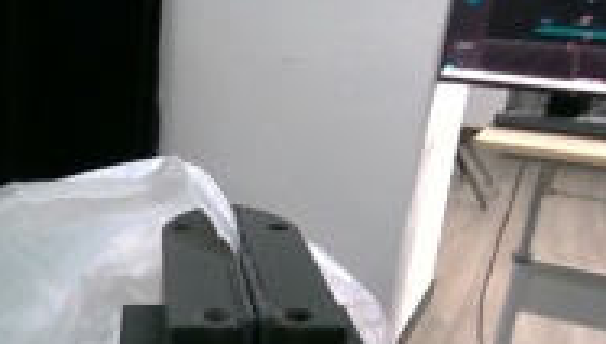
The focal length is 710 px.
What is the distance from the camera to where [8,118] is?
147.9 cm

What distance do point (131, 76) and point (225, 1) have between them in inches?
17.67

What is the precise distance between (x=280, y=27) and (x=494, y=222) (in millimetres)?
2182

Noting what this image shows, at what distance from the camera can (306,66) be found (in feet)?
6.045

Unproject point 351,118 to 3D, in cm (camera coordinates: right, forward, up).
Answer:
(11.1, 183.3, 13.1)

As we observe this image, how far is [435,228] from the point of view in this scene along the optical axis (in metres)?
2.417

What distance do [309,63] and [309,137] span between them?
0.617 ft

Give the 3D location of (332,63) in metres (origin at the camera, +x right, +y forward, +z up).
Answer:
(0.063, 1.824, 0.267)

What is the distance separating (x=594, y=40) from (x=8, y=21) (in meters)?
1.304

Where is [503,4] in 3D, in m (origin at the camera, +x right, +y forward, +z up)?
(0.449, 1.781, 0.381)

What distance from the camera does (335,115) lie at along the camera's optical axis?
1.843m

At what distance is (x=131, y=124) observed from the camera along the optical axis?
1.546 meters

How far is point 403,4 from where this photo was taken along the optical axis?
1.767m

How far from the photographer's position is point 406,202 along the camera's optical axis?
1833 mm

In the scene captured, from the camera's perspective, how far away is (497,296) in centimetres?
267.5

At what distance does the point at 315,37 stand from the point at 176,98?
42.1cm

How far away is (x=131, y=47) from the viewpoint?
4.973 ft
